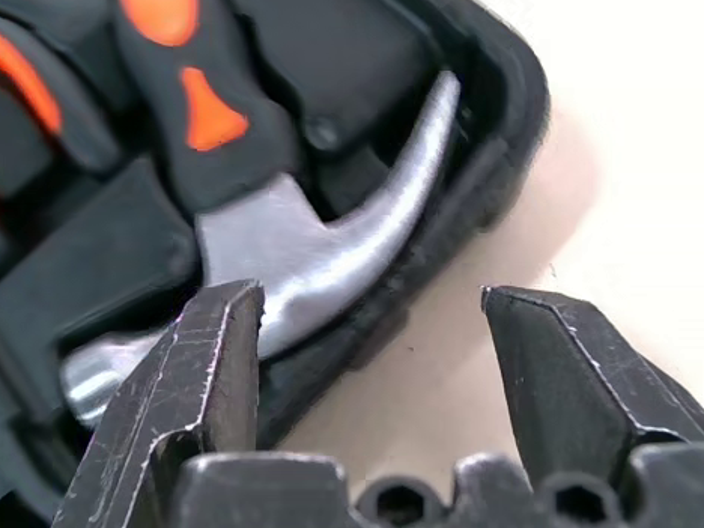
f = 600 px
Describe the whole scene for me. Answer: A claw hammer with a shiny metal head and a black and orange handle sits in a black molded case, next to other black and orange pieces. The case rests on a pale surface. Two dark, scuffed gripper jaws reach in from the bottom of the view.
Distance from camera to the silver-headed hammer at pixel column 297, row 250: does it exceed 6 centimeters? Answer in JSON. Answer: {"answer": true}
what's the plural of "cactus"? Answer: Cacti or cactuses
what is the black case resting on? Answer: The case is on a pale, plain surface.
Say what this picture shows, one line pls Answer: A close-up wrist-camera view of open gripper jaws over a claw hammer stored in a black tool case.
